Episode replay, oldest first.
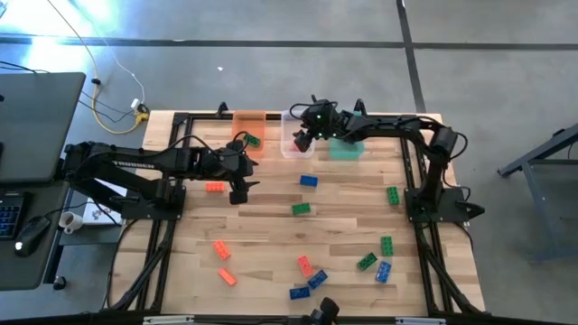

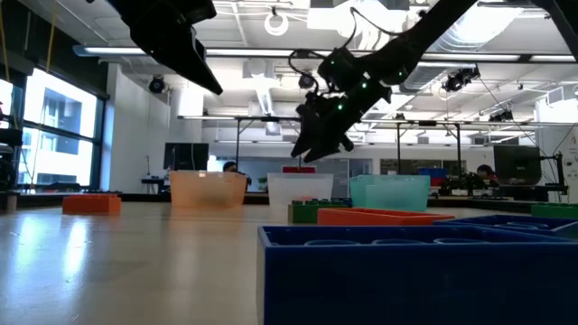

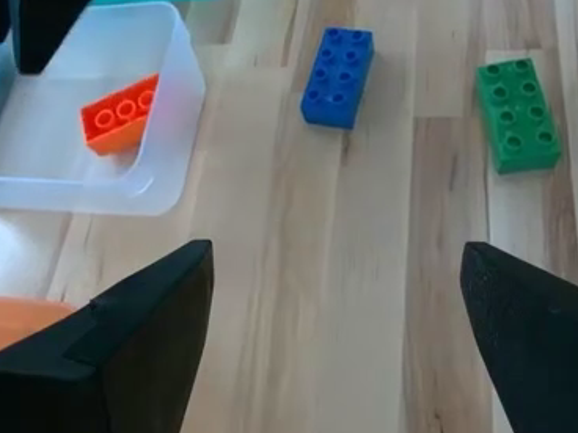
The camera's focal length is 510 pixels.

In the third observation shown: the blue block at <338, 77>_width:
3.4 centimeters
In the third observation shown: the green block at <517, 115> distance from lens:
27.9 centimeters
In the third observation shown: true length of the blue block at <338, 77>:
6.6 centimeters
